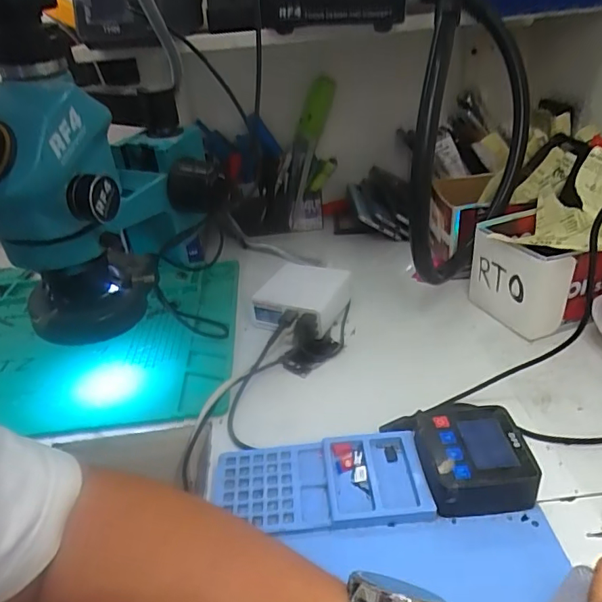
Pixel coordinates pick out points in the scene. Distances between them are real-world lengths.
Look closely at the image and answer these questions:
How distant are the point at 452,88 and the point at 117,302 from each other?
0.633 m

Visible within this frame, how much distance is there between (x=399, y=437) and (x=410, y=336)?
0.176 meters

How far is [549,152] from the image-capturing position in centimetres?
59.1

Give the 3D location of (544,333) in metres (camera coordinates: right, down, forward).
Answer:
(0.244, 0.033, 0.498)

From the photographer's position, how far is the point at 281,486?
0.360 metres

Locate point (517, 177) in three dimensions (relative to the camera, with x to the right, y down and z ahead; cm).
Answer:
(26.4, -15.0, 60.3)

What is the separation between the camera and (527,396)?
433mm

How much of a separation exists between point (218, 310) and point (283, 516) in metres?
0.309

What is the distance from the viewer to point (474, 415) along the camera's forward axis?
0.368 meters

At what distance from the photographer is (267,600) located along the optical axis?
0.231 metres

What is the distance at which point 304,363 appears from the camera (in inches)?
19.67

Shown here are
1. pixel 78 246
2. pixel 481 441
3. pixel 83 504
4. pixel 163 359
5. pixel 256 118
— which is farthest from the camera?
pixel 256 118

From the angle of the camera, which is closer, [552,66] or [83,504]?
[83,504]

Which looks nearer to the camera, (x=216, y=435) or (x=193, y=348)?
(x=216, y=435)

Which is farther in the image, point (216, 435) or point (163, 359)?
point (163, 359)

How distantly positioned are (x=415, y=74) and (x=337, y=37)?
187 mm

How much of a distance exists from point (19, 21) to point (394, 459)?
42.0 centimetres

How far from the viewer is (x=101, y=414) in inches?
18.53

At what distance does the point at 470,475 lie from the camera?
1.058 ft

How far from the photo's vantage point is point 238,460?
381mm

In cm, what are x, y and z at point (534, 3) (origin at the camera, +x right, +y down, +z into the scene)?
(27.0, -34.4, 57.2)

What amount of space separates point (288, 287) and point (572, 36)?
1.487 ft

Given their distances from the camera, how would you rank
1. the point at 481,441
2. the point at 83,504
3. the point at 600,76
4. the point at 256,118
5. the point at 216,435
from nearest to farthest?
1. the point at 83,504
2. the point at 481,441
3. the point at 216,435
4. the point at 600,76
5. the point at 256,118
